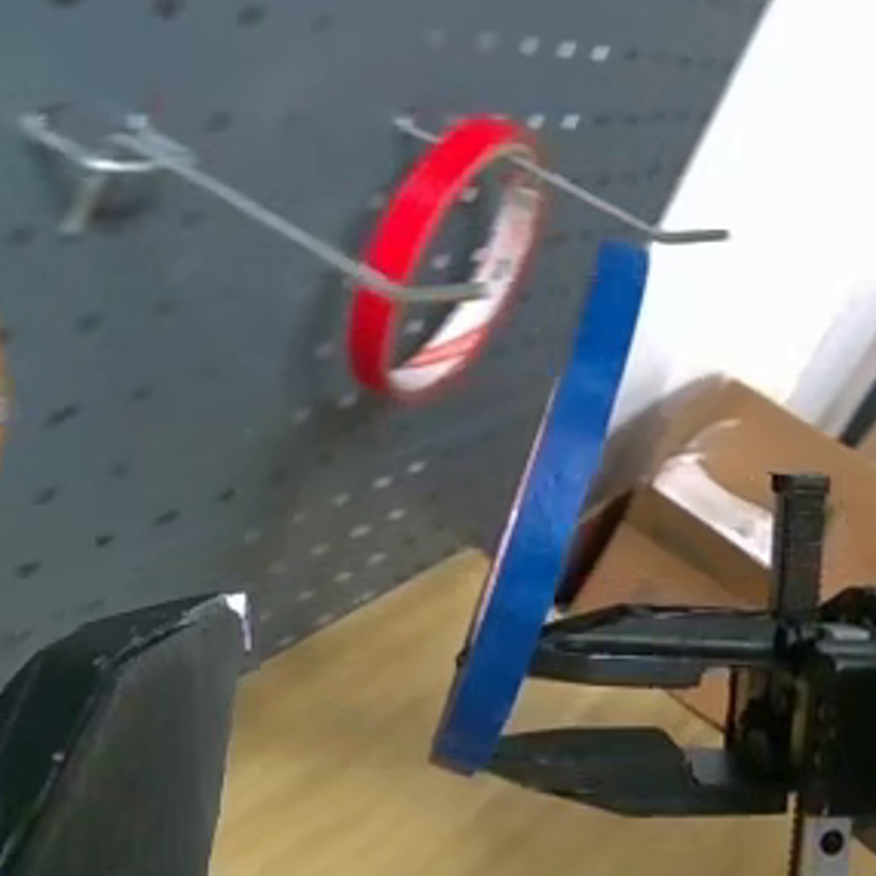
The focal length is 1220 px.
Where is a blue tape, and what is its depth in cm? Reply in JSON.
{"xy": [531, 555], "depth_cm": 23.8}
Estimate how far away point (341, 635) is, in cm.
49.4
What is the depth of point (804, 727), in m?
0.264
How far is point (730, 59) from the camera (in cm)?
49.9
